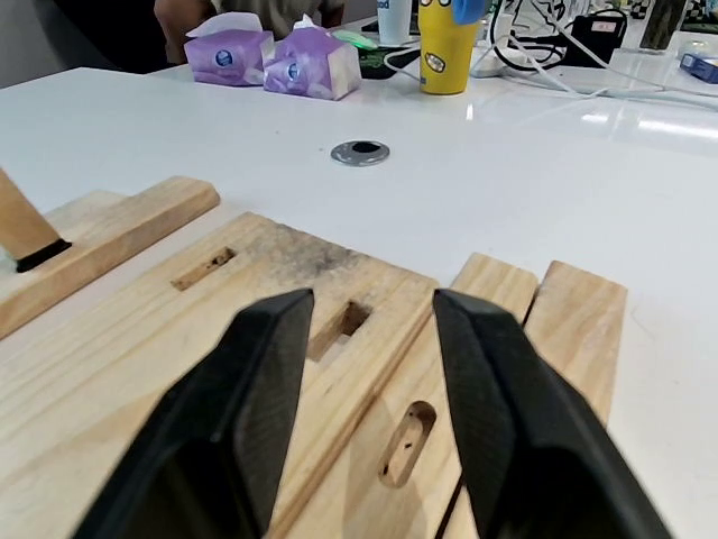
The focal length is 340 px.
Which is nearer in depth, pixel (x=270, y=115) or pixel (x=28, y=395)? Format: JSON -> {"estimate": "pixel (x=28, y=395)"}
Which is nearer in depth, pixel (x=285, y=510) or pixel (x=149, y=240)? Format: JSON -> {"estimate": "pixel (x=285, y=510)"}
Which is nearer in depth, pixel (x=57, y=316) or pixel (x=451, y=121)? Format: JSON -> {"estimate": "pixel (x=57, y=316)"}
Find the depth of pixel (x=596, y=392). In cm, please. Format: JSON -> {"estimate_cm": 12.5}
